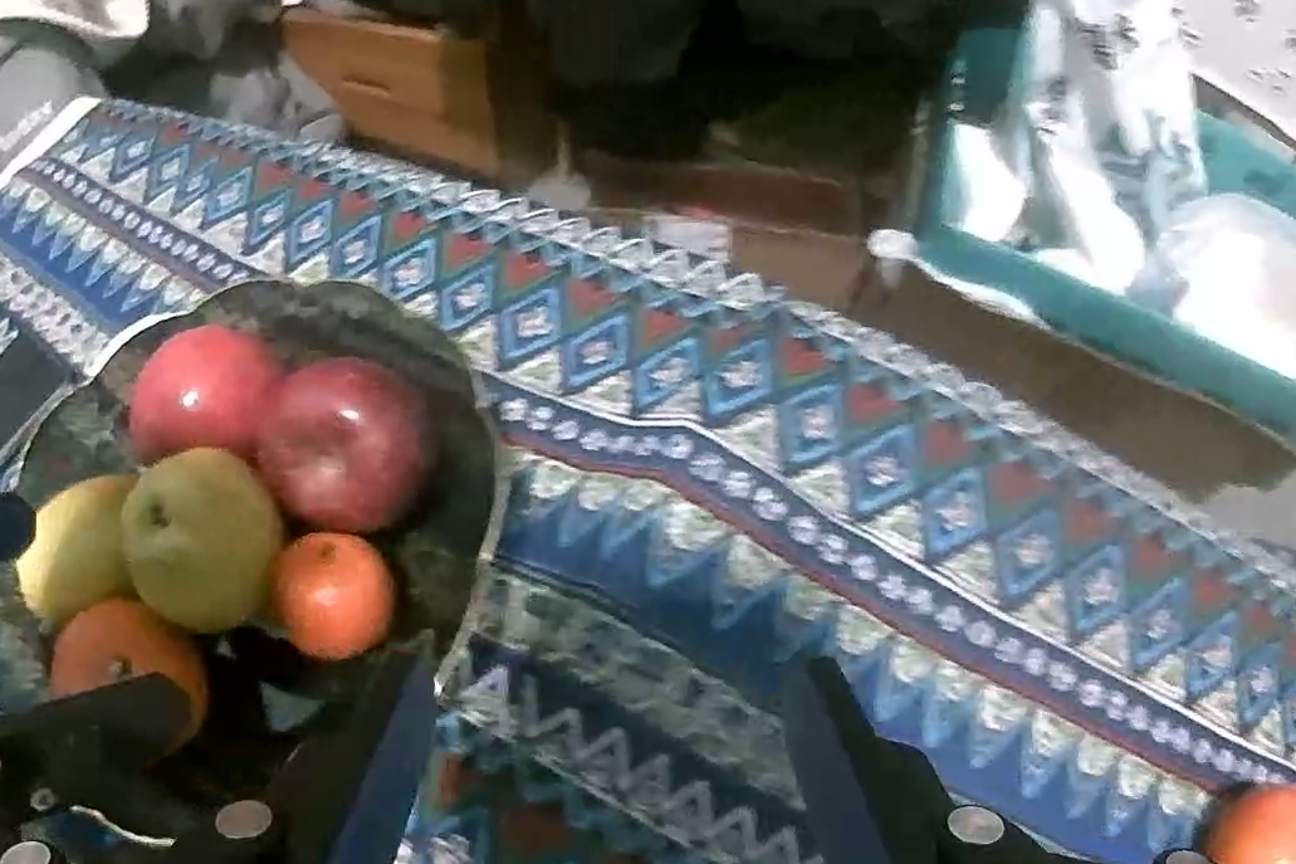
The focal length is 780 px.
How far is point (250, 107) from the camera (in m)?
0.783
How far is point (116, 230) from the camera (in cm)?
40.9
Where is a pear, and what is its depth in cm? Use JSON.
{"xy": [203, 531], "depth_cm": 23.8}
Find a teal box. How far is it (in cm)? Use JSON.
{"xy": [1055, 303], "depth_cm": 39.8}
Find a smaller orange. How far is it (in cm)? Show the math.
Position in the image: (336, 587)
Edges: (326, 532), (344, 659)
Size in pixels = √((344 - 326)² + (659 - 532)²) = 128 px
Actual size ≈ 4.6 cm
Distance = focal length · actual size / size in pixels = 780 · 4.6 / 128 = 28.0 cm
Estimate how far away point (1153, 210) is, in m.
0.397
